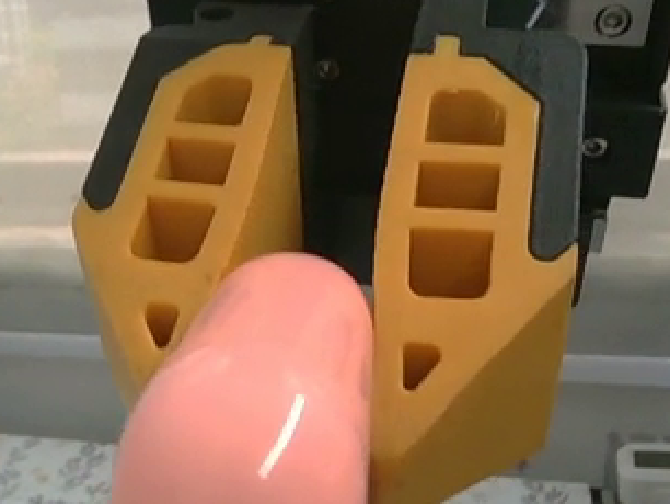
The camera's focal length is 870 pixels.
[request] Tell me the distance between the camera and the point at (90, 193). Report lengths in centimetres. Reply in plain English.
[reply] 12.1 cm or so.
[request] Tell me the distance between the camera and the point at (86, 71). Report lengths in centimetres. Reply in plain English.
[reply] 80.7 cm or so.
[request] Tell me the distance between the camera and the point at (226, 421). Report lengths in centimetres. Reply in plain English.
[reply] 6.4 cm or so.
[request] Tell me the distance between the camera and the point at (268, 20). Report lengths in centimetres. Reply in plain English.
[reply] 14.2 cm or so.
